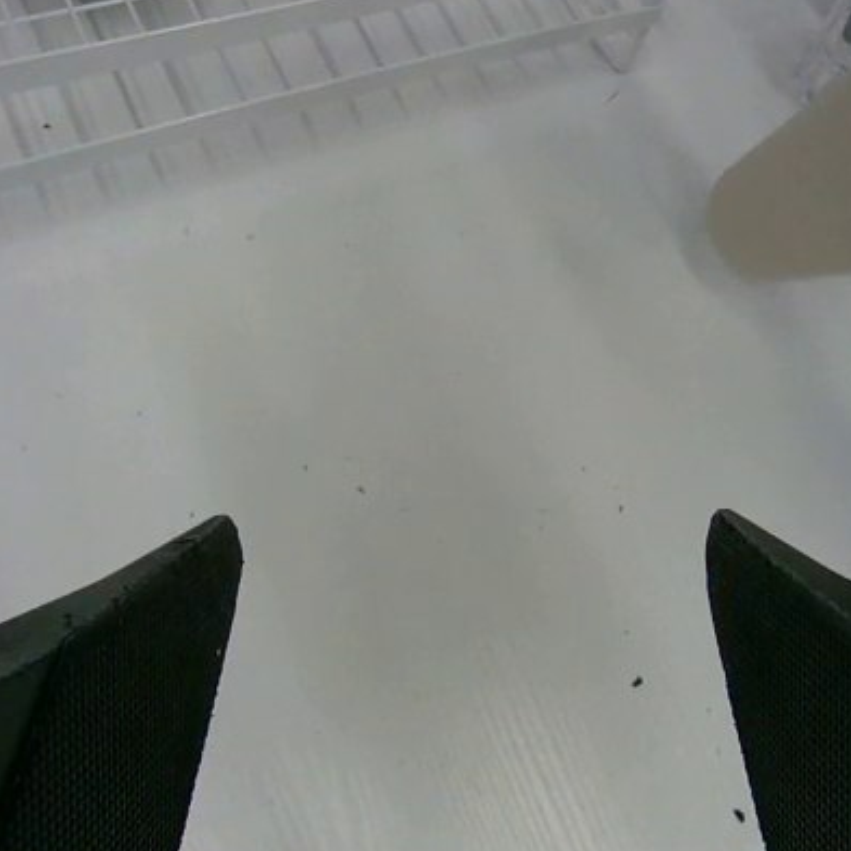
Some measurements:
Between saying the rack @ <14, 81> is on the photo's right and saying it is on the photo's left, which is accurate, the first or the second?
the second
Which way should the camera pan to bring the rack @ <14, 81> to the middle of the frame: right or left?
left
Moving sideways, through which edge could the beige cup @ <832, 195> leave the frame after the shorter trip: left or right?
right
